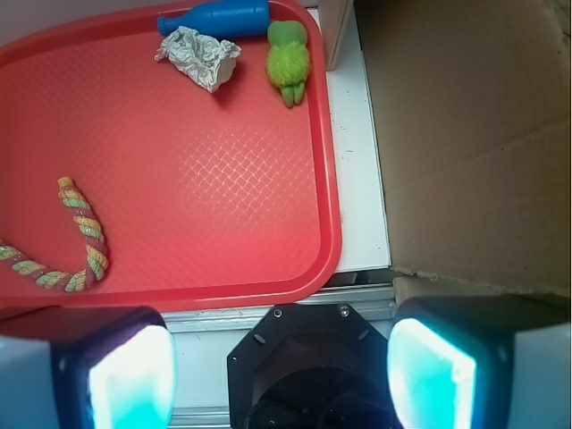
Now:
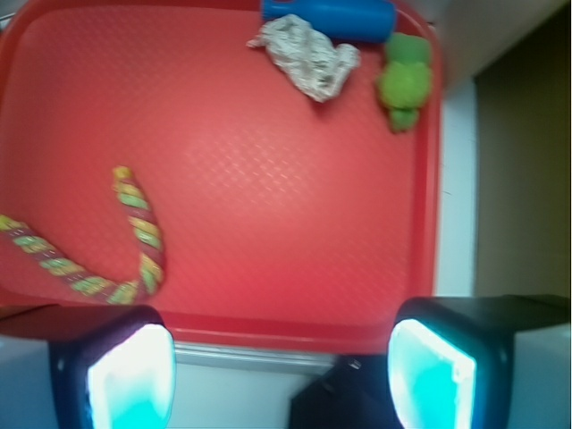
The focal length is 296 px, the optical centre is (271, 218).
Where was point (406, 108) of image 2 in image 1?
[292, 84]
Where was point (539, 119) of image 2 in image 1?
[398, 63]
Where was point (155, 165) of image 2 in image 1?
[92, 172]
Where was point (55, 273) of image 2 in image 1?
[23, 272]
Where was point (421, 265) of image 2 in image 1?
[328, 218]
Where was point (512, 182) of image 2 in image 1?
[394, 127]
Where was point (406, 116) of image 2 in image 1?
[293, 91]
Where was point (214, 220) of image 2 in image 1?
[145, 209]
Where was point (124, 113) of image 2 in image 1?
[64, 134]
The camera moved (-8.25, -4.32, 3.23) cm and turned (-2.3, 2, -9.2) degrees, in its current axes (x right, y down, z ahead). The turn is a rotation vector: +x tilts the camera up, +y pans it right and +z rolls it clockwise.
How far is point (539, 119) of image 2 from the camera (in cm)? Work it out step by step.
In image 1: (398, 63)
Lens distortion: too large to triangulate
Depth ≈ 19.5 cm
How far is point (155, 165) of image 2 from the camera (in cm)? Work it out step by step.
In image 1: (92, 172)
Lens distortion: too large to triangulate
Depth ≈ 25.3 cm
